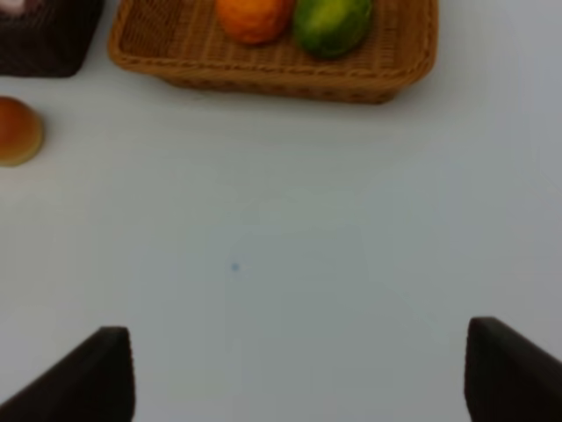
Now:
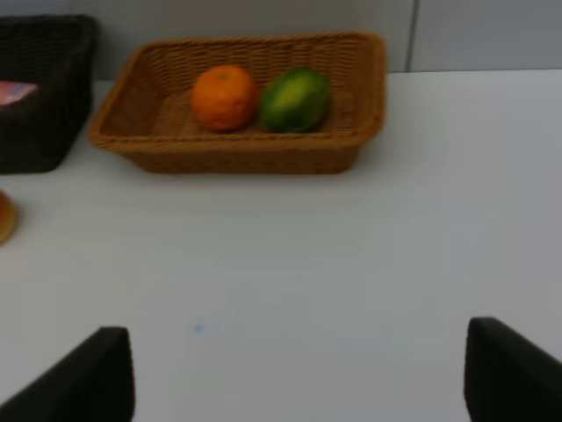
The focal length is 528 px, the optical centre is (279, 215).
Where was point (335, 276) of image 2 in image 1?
[364, 226]
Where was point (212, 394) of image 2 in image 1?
[238, 339]
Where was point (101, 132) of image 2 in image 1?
[121, 48]
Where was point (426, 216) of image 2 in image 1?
[465, 164]
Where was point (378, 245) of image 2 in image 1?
[411, 195]
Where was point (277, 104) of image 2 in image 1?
[313, 23]
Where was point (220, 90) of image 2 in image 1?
[253, 0]
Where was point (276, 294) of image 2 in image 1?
[302, 240]
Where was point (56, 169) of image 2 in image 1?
[76, 74]
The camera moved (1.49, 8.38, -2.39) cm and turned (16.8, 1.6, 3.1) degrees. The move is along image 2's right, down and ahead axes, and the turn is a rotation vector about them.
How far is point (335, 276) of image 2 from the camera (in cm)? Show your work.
Match in image 1: (364, 226)
Lens distortion: small
With the camera's turn undone = (364, 226) rotated by (-16.8, -1.6, -3.1) degrees = (358, 381)
Parallax in y = 381 - 276 = 105 px
Pixels from centre = 381 - 215 = 166 px
Depth = (focal length × move down - pixels from centre × move ahead) / parallax = (528 × 8.38 - 166 × (-2.39)) / 105 = (4424.64 - (-396.74)) / 105 = 4821.38 / 105 = 45.9 cm
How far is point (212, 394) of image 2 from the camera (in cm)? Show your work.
Match in image 1: (238, 339)
Lens distortion: small
With the camera's turn undone = (238, 339) rotated by (-16.8, -1.6, -3.1) degrees = (229, 523)
Parallax in y = 523 - 394 = 129 px
Pixels from centre = 523 - 215 = 308 px
Depth = (focal length × move down - pixels from centre × move ahead) / parallax = (528 × 8.38 - 308 × (-2.39)) / 129 = (4424.64 - (-736.12)) / 129 = 5160.76 / 129 = 40.0 cm
